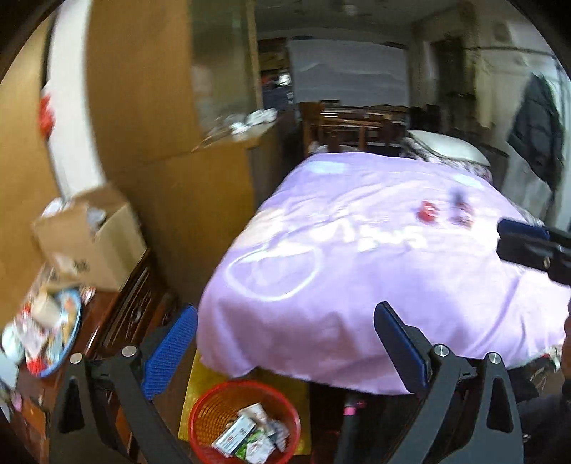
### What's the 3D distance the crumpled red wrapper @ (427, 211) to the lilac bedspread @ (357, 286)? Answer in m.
0.269 meters.

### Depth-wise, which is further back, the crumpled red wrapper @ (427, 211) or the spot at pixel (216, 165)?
The spot at pixel (216, 165).

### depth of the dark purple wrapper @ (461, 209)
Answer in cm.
39.4 centimeters.

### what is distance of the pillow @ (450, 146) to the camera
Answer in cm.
120.2 centimeters.

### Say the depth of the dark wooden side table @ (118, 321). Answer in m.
0.451 meters.

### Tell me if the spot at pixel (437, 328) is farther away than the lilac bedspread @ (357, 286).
No.

